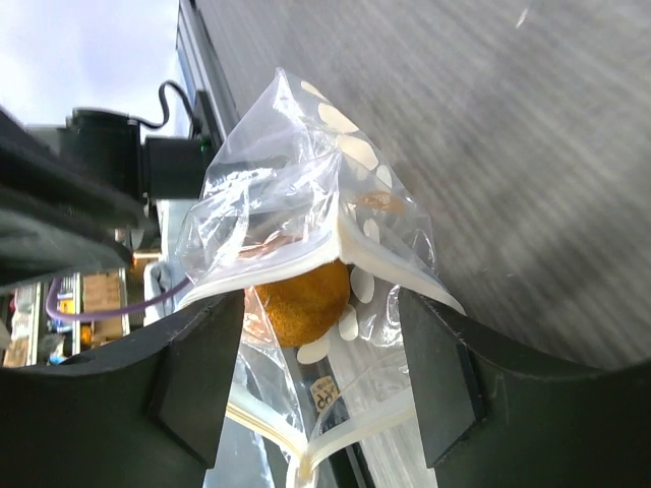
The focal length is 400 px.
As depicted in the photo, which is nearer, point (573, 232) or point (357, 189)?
point (573, 232)

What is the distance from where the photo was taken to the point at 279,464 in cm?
28.8

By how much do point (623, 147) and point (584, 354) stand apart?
0.049 m

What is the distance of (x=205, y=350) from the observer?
106 mm

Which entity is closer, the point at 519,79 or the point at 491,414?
the point at 491,414

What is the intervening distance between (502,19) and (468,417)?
10.4 cm

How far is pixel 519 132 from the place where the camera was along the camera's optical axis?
0.107 metres

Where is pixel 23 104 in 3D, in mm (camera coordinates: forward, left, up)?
(593, 456, 210)

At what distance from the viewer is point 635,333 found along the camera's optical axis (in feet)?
0.281

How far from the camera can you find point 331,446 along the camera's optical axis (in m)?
0.152

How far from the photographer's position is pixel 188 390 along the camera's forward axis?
9.3 cm

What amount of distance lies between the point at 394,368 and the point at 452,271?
55 millimetres

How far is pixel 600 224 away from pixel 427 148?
6.3 cm

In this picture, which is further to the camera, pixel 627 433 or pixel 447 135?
pixel 447 135

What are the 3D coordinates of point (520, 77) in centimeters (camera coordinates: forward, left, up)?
(10.6, -5.2, 4.5)

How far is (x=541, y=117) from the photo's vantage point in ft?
0.333

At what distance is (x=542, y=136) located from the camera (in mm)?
101

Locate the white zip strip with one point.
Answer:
(388,266)
